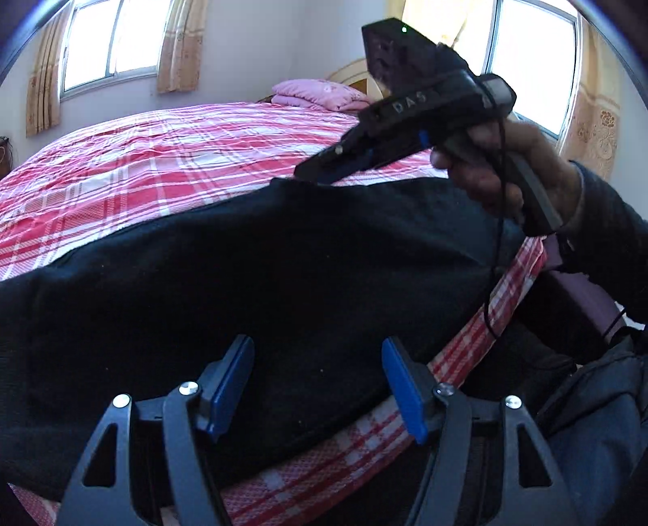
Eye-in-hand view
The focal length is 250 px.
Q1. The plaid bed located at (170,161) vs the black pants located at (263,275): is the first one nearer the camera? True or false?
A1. false

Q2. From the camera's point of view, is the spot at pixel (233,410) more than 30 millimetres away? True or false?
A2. true

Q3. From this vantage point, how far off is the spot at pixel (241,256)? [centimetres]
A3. Around 13.8 centimetres.

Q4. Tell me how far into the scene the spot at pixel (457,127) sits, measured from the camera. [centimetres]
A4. 12.5 centimetres.

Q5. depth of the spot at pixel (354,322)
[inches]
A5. Around 5.3 inches.

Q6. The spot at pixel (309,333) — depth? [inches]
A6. Around 4.9 inches.

